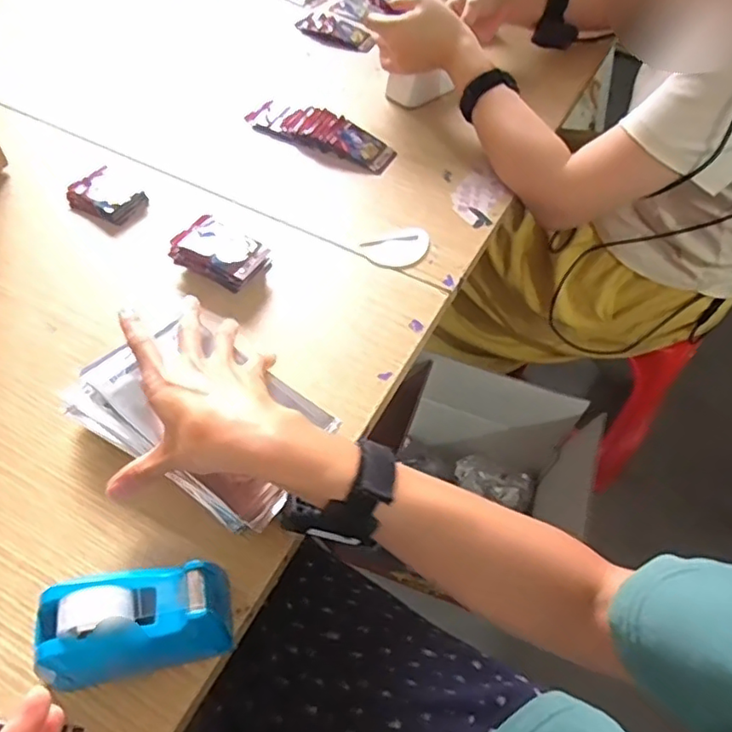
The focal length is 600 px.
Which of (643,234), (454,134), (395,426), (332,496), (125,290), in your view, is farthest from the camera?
(395,426)

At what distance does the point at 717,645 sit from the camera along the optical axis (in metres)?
0.303

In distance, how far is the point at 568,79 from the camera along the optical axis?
924mm

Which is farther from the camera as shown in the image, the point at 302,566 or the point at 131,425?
the point at 302,566

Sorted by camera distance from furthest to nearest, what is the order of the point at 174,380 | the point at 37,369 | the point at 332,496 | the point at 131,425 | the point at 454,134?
1. the point at 454,134
2. the point at 37,369
3. the point at 131,425
4. the point at 174,380
5. the point at 332,496

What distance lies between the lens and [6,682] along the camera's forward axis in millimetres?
376

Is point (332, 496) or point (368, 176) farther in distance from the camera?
point (368, 176)

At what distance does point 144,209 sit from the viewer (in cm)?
63.6

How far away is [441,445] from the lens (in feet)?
4.167

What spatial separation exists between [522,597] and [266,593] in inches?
6.93

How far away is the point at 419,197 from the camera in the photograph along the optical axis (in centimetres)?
68.7

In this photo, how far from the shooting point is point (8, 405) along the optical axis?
1.607ft

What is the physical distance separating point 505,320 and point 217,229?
59.2 centimetres

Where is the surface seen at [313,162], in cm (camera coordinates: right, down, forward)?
(-6.3, -24.4, 72.1)

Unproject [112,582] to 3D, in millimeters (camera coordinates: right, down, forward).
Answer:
(-153, 131, 362)

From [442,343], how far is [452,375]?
8.7 cm

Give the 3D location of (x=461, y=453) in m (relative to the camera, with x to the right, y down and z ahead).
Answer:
(0.202, 0.184, 1.267)

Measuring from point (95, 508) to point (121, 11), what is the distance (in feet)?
3.036

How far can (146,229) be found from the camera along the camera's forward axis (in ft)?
2.020

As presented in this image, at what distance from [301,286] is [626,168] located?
0.362 meters

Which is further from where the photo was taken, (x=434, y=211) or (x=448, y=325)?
(x=448, y=325)

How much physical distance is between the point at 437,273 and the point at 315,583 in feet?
1.079

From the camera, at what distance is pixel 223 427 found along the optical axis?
0.364 meters
